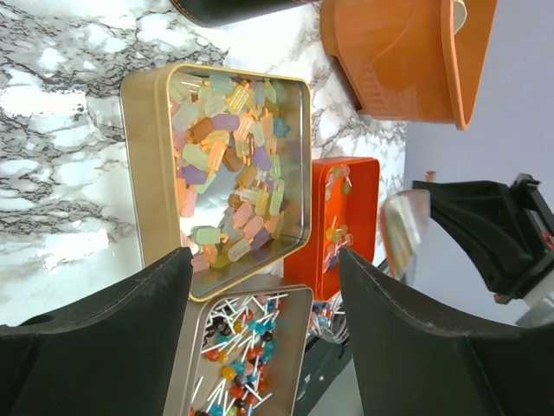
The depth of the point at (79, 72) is 0.23 m.
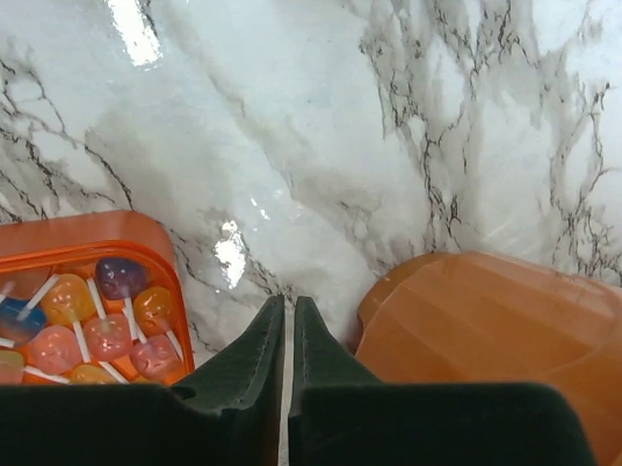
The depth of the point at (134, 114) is 0.20 m.
